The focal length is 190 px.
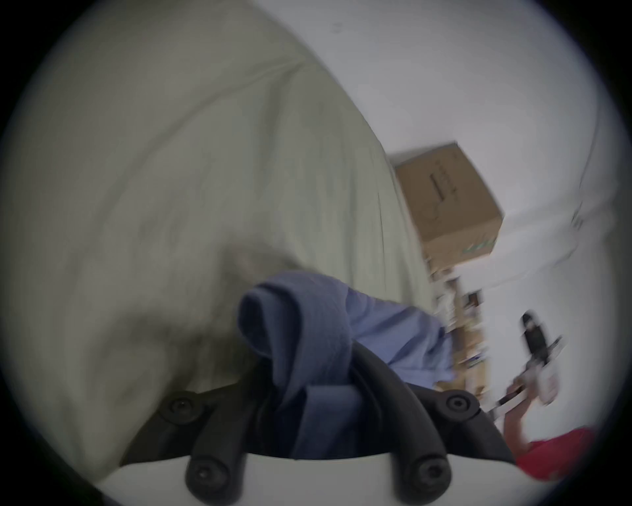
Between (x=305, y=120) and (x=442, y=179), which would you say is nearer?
(x=305, y=120)

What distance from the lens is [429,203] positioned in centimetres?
89.4

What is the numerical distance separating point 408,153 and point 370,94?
1.518 ft

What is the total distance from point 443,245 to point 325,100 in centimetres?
84.9

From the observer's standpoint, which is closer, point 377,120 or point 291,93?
point 291,93

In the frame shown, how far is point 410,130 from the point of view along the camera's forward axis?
831 millimetres

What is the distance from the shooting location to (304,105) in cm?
25.1

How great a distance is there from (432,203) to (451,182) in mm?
187

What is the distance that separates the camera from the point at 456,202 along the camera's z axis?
78.2 cm

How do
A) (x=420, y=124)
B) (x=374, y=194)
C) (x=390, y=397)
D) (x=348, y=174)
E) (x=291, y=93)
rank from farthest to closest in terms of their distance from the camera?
1. (x=420, y=124)
2. (x=374, y=194)
3. (x=348, y=174)
4. (x=291, y=93)
5. (x=390, y=397)

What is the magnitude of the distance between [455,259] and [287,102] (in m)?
1.19

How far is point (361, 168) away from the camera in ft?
1.29

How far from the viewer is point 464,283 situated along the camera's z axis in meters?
2.39

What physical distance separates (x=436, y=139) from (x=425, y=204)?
44.3 centimetres

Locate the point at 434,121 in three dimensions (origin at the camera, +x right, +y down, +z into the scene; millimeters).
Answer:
(670, -750, 740)

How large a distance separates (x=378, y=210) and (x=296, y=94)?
28.9cm

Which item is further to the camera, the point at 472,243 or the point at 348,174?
the point at 472,243

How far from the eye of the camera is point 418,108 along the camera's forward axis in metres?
0.70

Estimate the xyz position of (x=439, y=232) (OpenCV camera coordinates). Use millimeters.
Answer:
(617, -106, 804)

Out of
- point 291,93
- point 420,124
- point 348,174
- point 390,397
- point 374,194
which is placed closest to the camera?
point 390,397

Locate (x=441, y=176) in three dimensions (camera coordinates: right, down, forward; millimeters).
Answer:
(740, -454, 883)

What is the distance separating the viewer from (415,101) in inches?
26.06

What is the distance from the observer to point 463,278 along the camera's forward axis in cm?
242.4
